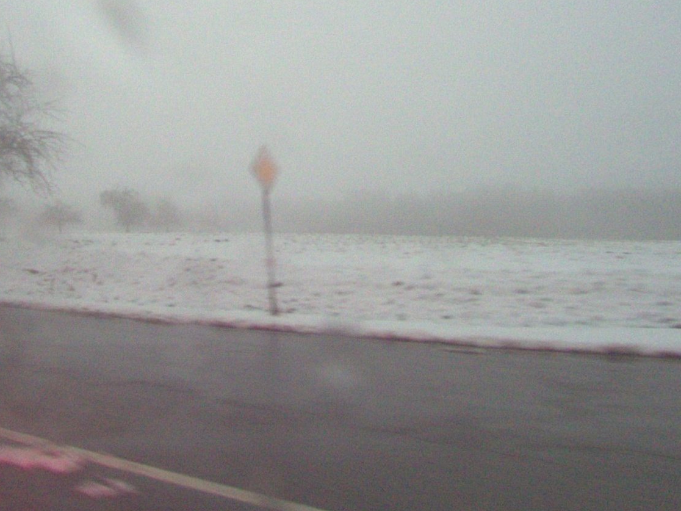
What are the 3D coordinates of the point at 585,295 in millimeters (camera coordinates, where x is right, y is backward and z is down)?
(4053, -11226, 638)

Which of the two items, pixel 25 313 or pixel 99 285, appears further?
pixel 99 285

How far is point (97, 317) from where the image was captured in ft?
33.5

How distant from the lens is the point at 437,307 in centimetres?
1139

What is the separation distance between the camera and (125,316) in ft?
32.9

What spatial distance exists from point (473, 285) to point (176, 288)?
20.5 ft

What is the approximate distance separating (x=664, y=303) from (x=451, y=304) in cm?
323

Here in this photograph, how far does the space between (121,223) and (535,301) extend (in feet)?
30.3

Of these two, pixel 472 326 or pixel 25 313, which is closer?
pixel 472 326

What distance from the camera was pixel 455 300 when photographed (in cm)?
1155

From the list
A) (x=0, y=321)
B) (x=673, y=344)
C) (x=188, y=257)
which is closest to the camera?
(x=673, y=344)

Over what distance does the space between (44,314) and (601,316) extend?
9.60 meters

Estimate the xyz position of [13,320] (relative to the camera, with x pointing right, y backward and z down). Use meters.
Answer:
(-5.45, -9.53, 1.09)

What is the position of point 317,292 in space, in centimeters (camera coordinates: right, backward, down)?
(-49, -1237, 71)

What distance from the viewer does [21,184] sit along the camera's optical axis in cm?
2137

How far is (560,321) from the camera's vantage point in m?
10.7

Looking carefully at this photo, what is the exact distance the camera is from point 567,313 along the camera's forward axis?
429 inches

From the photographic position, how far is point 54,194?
22.2m

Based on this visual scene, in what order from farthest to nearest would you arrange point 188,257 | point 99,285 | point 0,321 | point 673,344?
point 188,257
point 99,285
point 0,321
point 673,344

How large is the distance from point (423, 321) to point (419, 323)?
0.28ft

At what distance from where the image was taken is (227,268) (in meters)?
13.7

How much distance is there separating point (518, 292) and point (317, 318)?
3.56 metres
